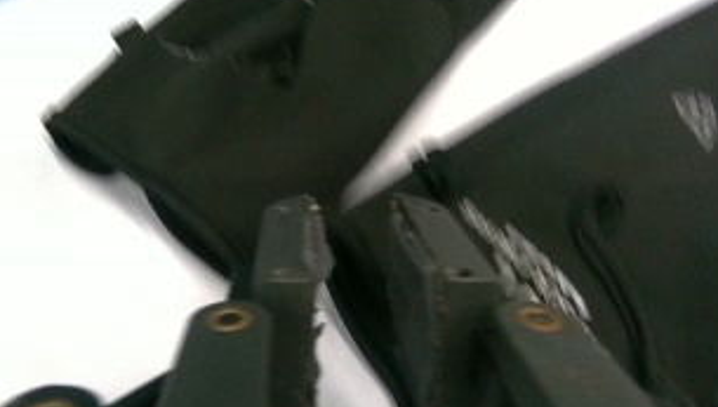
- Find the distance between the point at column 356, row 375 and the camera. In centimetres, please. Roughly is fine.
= 13
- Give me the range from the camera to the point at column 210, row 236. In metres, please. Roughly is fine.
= 0.12
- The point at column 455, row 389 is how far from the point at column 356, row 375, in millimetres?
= 54
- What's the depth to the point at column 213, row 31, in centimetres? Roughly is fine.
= 18
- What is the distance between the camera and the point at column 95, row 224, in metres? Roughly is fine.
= 0.15
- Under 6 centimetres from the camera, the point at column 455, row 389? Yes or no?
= no
